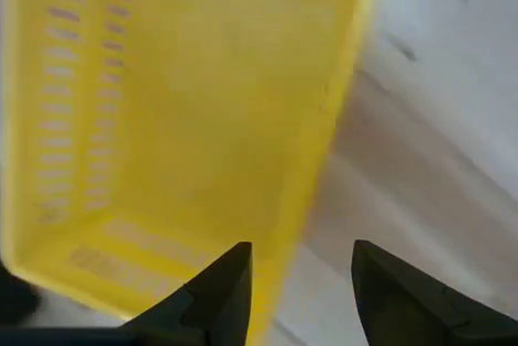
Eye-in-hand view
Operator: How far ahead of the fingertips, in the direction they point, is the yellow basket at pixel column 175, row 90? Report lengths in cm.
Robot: 7.8 centimetres.
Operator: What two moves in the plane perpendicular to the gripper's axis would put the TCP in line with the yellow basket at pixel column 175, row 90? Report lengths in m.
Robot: Left: 0.055 metres, up: 0.043 metres.
